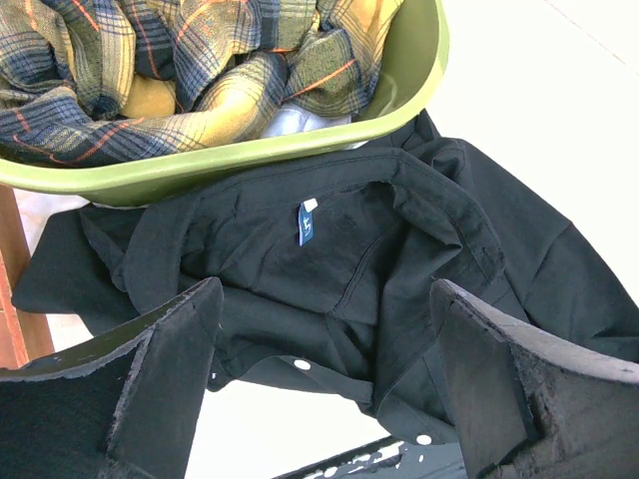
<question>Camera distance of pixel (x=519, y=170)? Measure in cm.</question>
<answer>approx. 46.0 cm</answer>
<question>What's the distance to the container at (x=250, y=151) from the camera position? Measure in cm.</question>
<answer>approx. 18.9 cm</answer>
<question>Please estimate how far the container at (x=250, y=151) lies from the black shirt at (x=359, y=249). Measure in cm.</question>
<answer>approx. 17.4 cm</answer>
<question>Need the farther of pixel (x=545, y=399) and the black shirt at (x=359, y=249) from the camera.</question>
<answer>the black shirt at (x=359, y=249)</answer>
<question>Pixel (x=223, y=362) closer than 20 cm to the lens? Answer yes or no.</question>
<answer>no</answer>
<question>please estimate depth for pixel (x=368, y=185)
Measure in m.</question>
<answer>approx. 0.353 m</answer>
